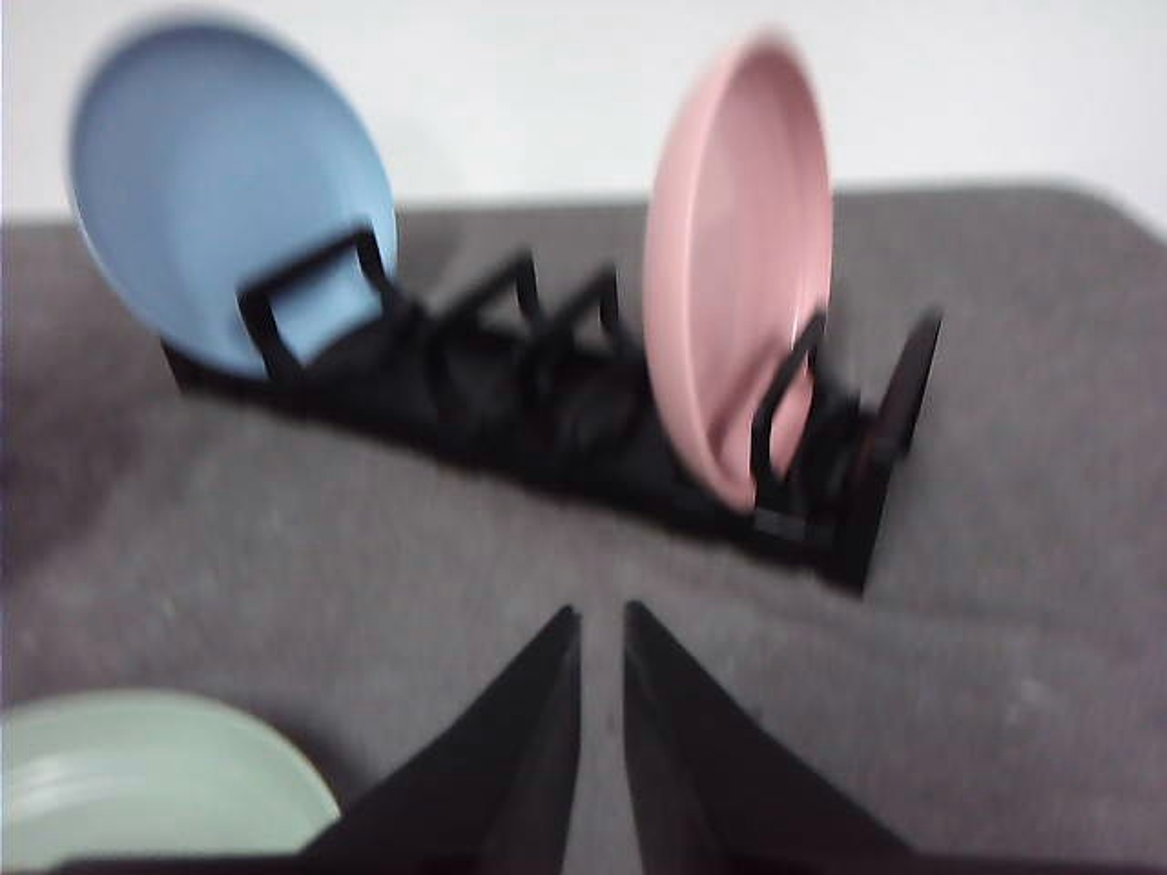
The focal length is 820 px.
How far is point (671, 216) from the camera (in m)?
0.273
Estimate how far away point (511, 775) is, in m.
0.067
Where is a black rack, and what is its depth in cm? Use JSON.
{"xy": [540, 409], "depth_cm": 40.8}
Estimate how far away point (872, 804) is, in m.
0.275
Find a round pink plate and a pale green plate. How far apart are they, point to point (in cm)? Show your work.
Round pink plate: at (739, 214), depth ~ 38.5 cm
Pale green plate: at (128, 770), depth ~ 27.9 cm
Offset in the image plane ~ 31.1 cm
Depth offset = 38.5 - 27.9 = 10.6 cm
Distance = sqrt(offset in the image plane**2 + depth offset**2) = sqrt(31.1**2 + 10.6**2) = 32.9 cm
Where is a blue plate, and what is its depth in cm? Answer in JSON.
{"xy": [221, 159], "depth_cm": 46.4}
